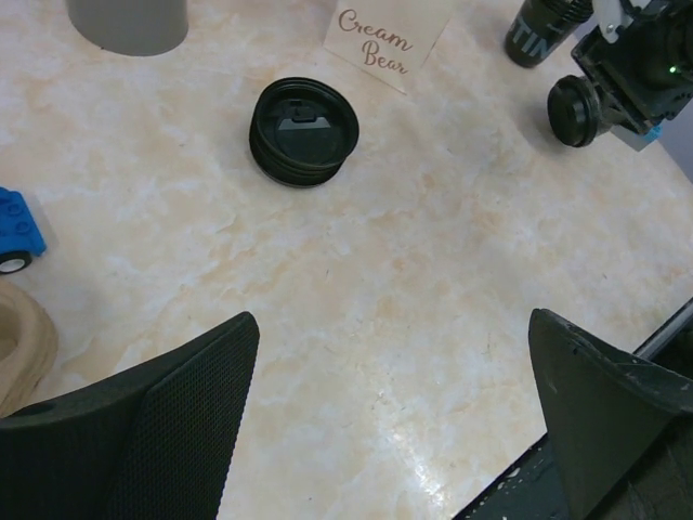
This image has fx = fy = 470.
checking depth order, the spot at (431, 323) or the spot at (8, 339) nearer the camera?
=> spot at (8, 339)
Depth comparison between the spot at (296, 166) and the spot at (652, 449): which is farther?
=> spot at (296, 166)
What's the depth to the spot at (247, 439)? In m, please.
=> 0.357
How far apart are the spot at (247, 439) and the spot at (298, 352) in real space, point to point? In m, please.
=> 0.076
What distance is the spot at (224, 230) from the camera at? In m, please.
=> 0.421
